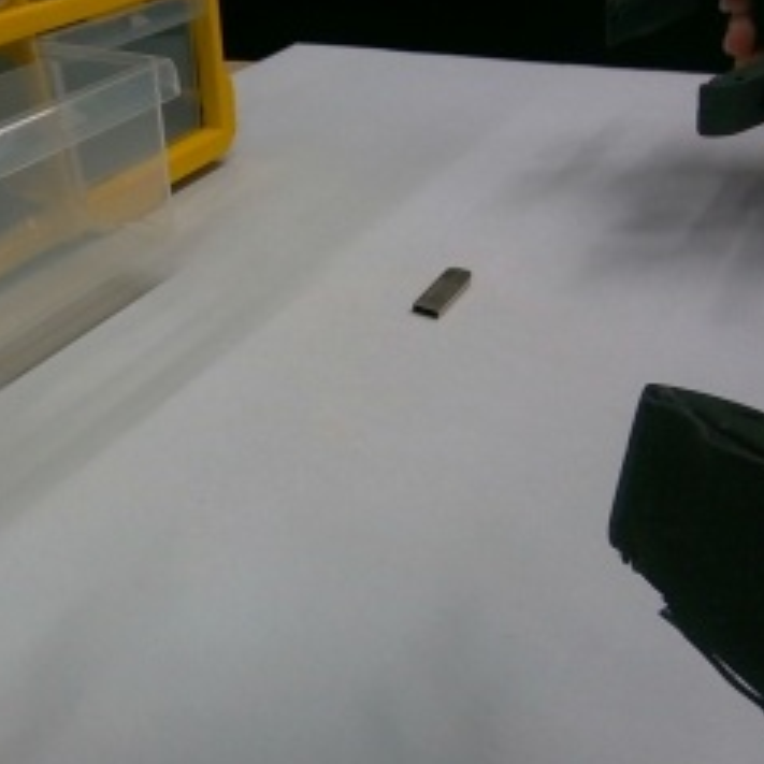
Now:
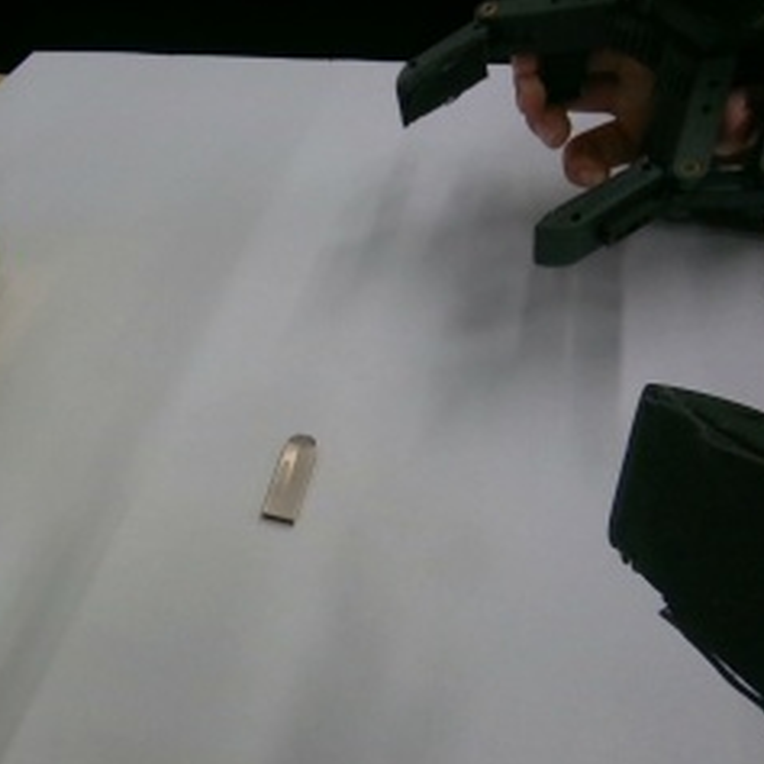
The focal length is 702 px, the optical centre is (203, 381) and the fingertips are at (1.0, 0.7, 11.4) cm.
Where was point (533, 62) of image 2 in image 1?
[745, 3]
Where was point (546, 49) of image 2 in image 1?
out of view
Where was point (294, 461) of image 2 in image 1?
[449, 282]
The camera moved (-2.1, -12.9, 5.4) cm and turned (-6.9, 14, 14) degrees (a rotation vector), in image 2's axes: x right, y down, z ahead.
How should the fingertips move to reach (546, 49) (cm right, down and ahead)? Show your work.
Same point in image 1: out of view, so can't triangulate
Depth by eye ≈ 26.8 cm
Right of the camera ≈ 13.2 cm
Down from the camera ≈ -12.8 cm
From the fingertips = (right, down, depth) - fingertips = (13.2, -12.8, 26.8) - (1.0, 0.7, 11.4) = (12.2, -13.5, 15.4) cm
Between the fingers? no
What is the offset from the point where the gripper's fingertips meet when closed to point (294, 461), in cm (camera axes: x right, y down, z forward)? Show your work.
Same point in image 1: (449, 282)
Lens distortion: small
With the camera's turn undone = (449, 282) rotated by (6.9, -14, -14) degrees = (234, 166)
Disparity in y = 166 - 461 = -295 px
Pixels from centre = 166 - 381 = -215 px
Depth = (focal length × move down - pixels from centre × move ahead) / disparity = (702 × (-12.9) - (-215) × 5.4) / (-295) = (-9055.8 - (-1161)) / (-295) = -7894.8 / (-295) = 26.8 cm
Right of the camera = (x - centre x) × depth / focal length = (294 - 203) × 26.8 / 702 = 3.5 cm
Down from the camera = (y - centre y) × depth / focal length = (461 - 381) × 26.8 / 702 = 3.1 cm
From the fingertips = (right, down, depth) - fingertips = (3.5, 3.1, 26.8) - (1.0, 0.7, 11.4) = (2.5, 2.4, 15.4) cm
Between the fingers? no
